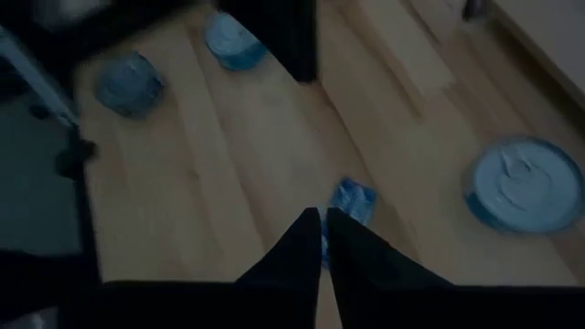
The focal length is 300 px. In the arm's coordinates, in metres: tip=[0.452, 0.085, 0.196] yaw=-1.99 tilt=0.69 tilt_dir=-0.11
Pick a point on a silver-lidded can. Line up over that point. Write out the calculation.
Silver-lidded can: pixel (523, 183)
Where the gripper would land: (354, 243)
Error right in the picture ≈ 0.150 m
Error up in the picture ≈ 0.049 m
Picture right, in the arm's axes = (cos(yaw), sin(yaw)) = (cos(-1.99), sin(-1.99)) = (-0.407, -0.913)
Picture up, in the arm's axes = (-sin(yaw), cos(yaw)) = (0.913, -0.407)
Move = error right · picture right + error up · picture up = 0.150 · (-0.407, -0.913) + 0.049 · (0.913, -0.407) = (-0.016, -0.157) m
Target = tip + move = (0.452, 0.085) + (-0.016, -0.157) = (0.436, -0.072) m
Length of the move = √((-0.016)² + (-0.157)²) = 0.158 m
Lined up already (within 0.02 m)? 0.158 ≥ 0.02, so no
